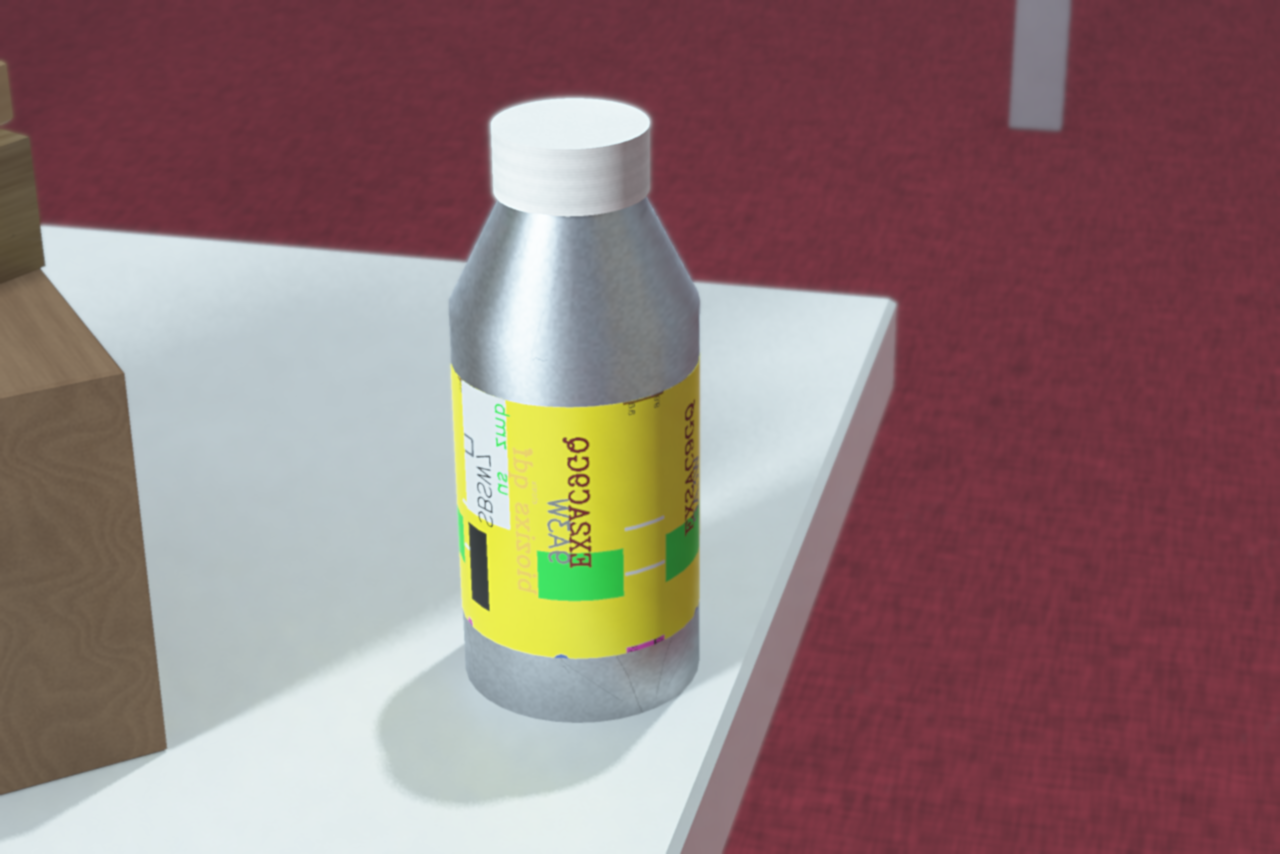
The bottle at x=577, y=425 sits 0.45 metres from the camera.
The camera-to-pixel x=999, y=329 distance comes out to 2.58 metres.
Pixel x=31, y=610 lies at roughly 0.44 metres from the camera.
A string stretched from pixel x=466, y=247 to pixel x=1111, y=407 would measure 0.82 metres.
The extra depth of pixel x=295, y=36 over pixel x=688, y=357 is 3.15 metres.
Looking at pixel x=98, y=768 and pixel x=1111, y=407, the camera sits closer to pixel x=98, y=768.
